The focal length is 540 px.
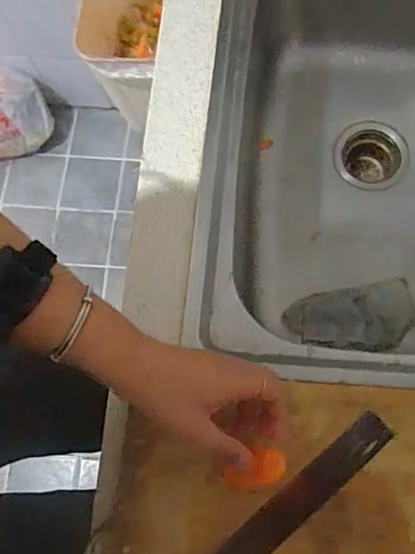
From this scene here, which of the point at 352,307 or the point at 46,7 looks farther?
the point at 46,7

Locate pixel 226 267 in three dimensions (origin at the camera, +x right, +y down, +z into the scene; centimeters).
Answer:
(2.1, -1.0, 57.1)

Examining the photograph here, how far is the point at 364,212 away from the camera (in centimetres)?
76.7

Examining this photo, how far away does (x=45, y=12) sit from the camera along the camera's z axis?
47.92 inches

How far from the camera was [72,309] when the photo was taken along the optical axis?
37.8 cm

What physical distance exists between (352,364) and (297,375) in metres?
0.058

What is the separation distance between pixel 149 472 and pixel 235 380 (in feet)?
0.472

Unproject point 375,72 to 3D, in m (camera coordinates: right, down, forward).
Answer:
(0.252, -0.306, 0.793)

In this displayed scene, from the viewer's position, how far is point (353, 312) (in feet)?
2.229

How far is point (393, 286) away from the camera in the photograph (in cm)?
72.0

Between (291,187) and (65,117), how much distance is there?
93.9 centimetres

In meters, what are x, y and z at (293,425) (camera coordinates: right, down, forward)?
(0.078, 0.133, 0.480)

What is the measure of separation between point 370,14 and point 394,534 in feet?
2.178

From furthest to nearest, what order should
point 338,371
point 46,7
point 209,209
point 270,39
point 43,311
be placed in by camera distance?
1. point 46,7
2. point 270,39
3. point 209,209
4. point 338,371
5. point 43,311

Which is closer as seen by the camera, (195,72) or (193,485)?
(193,485)

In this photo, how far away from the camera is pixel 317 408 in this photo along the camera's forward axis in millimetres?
483

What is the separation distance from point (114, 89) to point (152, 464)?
0.594m

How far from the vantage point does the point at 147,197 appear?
1.904 ft

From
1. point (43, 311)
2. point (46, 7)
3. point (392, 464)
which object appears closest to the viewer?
point (43, 311)

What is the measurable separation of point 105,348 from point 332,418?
0.217 metres

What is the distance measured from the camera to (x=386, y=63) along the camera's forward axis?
2.591 feet

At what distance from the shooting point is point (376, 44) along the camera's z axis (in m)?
0.779

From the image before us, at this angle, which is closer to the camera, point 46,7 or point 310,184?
point 310,184
